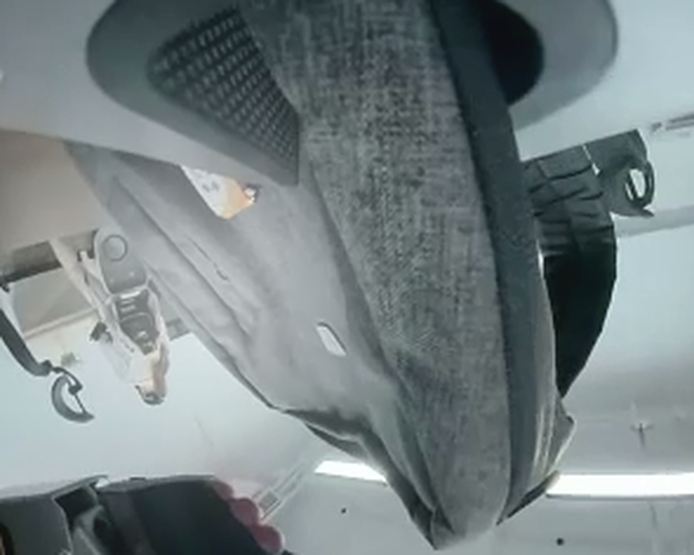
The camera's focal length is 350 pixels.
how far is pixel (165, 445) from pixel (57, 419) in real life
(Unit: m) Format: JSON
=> {"result_m": 1.1}
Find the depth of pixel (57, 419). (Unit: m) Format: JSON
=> {"result_m": 2.5}
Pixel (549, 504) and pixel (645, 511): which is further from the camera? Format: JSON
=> {"result": "pixel (549, 504)"}
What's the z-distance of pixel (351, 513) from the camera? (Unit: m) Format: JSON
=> {"result_m": 3.0}
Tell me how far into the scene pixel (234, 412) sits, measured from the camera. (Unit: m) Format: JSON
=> {"result_m": 3.9}
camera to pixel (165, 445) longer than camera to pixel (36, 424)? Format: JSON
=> {"result": true}
